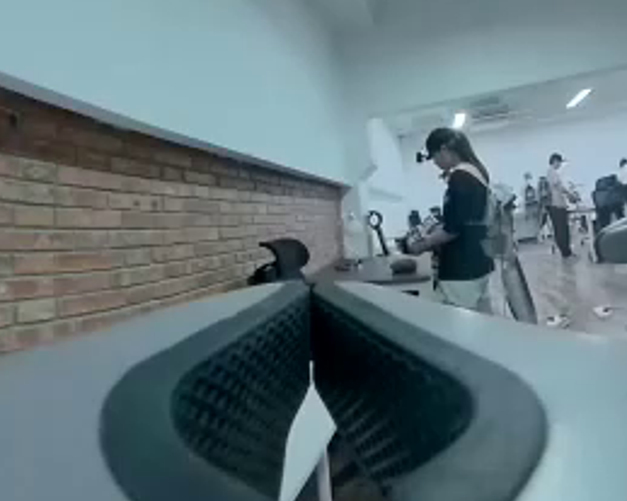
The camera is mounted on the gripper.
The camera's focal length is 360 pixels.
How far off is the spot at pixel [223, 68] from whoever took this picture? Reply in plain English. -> From where the picture was taken, the spot at pixel [223, 68] is about 1370 millimeters away.
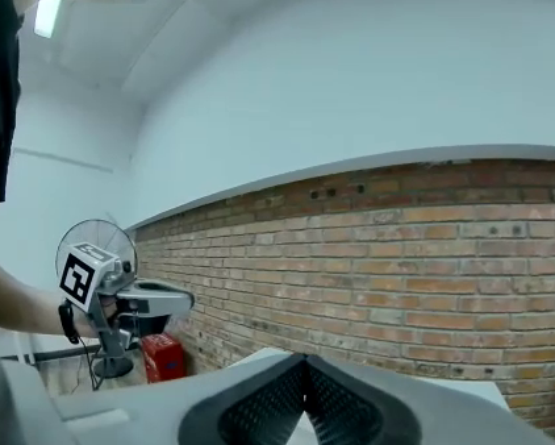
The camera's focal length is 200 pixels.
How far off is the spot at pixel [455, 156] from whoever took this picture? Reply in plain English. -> From where the picture was taken, the spot at pixel [455, 156] is about 463 millimeters away.
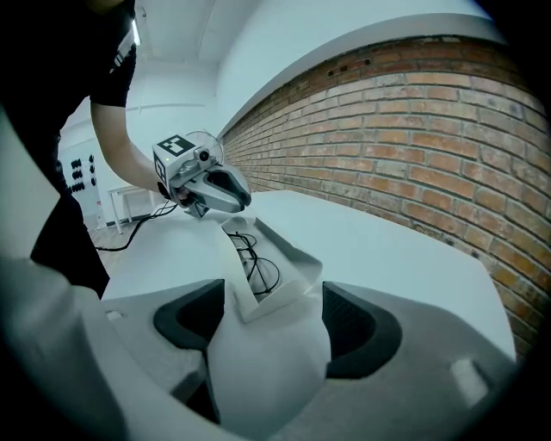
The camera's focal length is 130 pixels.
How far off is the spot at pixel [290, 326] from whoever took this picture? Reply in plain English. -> From where the picture was taken, the spot at pixel [290, 326] is about 92 millimeters away.
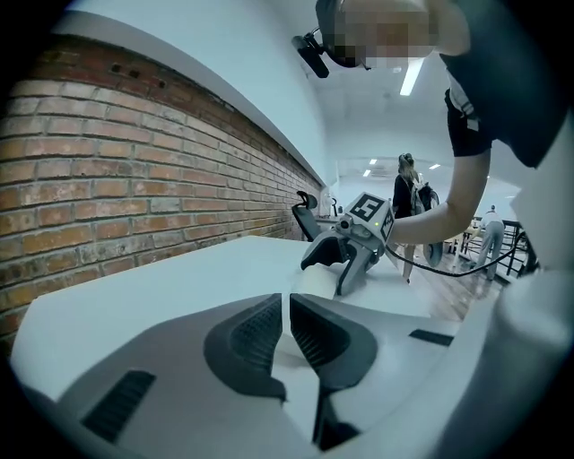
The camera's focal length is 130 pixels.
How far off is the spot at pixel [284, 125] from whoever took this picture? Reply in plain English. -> From where the picture was taken, the spot at pixel [284, 125] is about 853 millimeters away.
